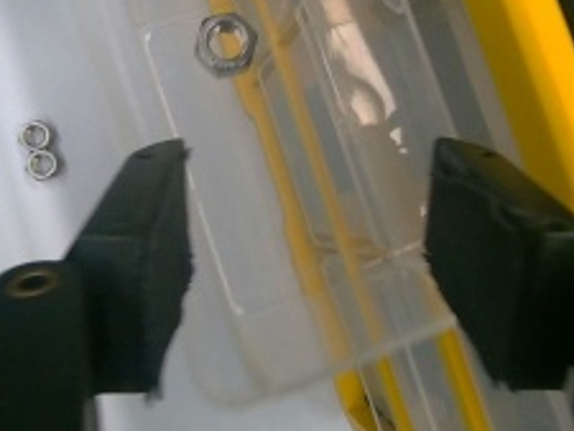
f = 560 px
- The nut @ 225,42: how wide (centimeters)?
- around 2.1 cm
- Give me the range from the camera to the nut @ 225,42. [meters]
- around 0.198 m
